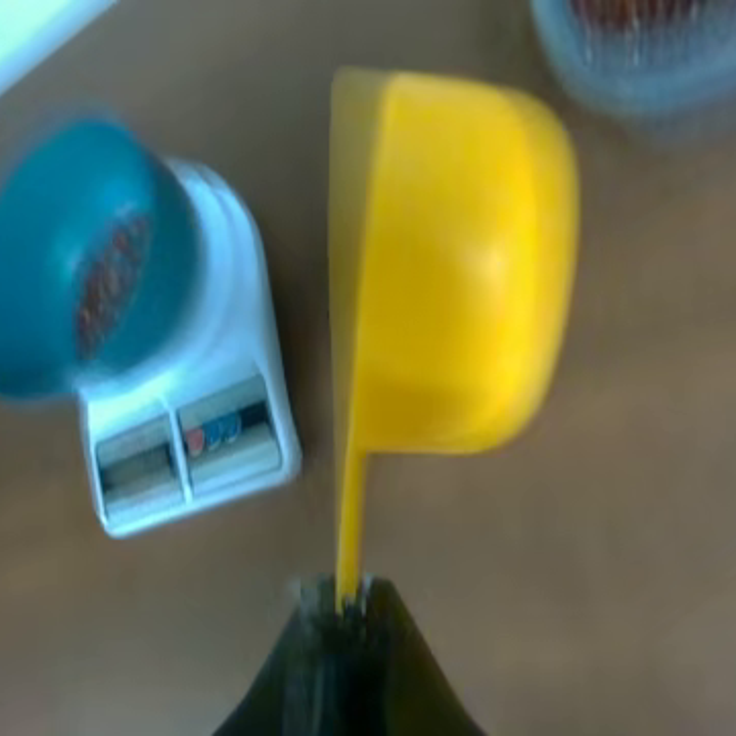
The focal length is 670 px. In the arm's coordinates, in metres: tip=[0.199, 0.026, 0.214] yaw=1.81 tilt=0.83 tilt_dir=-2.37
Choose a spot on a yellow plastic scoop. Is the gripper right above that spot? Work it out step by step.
Yellow plastic scoop: pixel (454, 191)
Spot straight below the gripper: (615, 565)
Offset right in the picture ≈ 0.018 m (as if seen from straight overhead; perspective puts the point's pixel left of the landing spot)
Offset up in the picture ≈ 0.060 m
Picture right, in the arm's axes = (cos(yaw), sin(yaw)) = (cos(1.81), sin(1.81)) = (-0.237, 0.972)
Picture up, in the arm's axes = (-sin(yaw), cos(yaw)) = (-0.972, -0.237)
Move = offset right · picture right + offset up · picture up = 0.018 · (-0.237, 0.972) + 0.060 · (-0.972, -0.237) = (-0.063, 0.003) m
Goal = tip + move = (0.199, 0.026) + (-0.063, 0.003) = (0.136, 0.029) m
Distance to move = √((-0.063)² + 0.003²) = 0.063 m
Lined up (within 0.02 m)? 0.063 ≥ 0.02, so no
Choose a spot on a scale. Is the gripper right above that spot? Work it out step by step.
Scale: pixel (191, 438)
Spot straight below the gripper: (615, 565)
Offset right in the picture ≈ -0.231 m
Offset up in the picture ≈ 0.069 m
Picture right, in the arm's axes = (cos(yaw), sin(yaw)) = (cos(1.81), sin(1.81)) = (-0.237, 0.972)
Picture up, in the arm's axes = (-sin(yaw), cos(yaw)) = (-0.972, -0.237)
Move = offset right · picture right + offset up · picture up = -0.231 · (-0.237, 0.972) + 0.069 · (-0.972, -0.237) = (-0.012, -0.241) m
Goal = tip + move = (0.199, 0.026) + (-0.012, -0.241) = (0.187, -0.215) m
Distance to move = √((-0.012)² + (-0.241)²) = 0.241 m
Lined up (within 0.02 m)? 0.241 ≥ 0.02, so no
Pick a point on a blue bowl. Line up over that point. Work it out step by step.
Blue bowl: pixel (86, 182)
Spot straight below the gripper: (615, 565)
Offset right in the picture ≈ -0.296 m
Offset up in the picture ≈ 0.235 m
Picture right, in the arm's axes = (cos(yaw), sin(yaw)) = (cos(1.81), sin(1.81)) = (-0.237, 0.972)
Picture up, in the arm's axes = (-sin(yaw), cos(yaw)) = (-0.972, -0.237)
Move = offset right · picture right + offset up · picture up = -0.296 · (-0.237, 0.972) + 0.235 · (-0.972, -0.237) = (-0.158, -0.343) m
Goal = tip + move = (0.199, 0.026) + (-0.158, -0.343) = (0.041, -0.317) m
Distance to move = √((-0.158)² + (-0.343)²) = 0.378 m
Lined up already (within 0.02 m)? 0.378 ≥ 0.02, so no
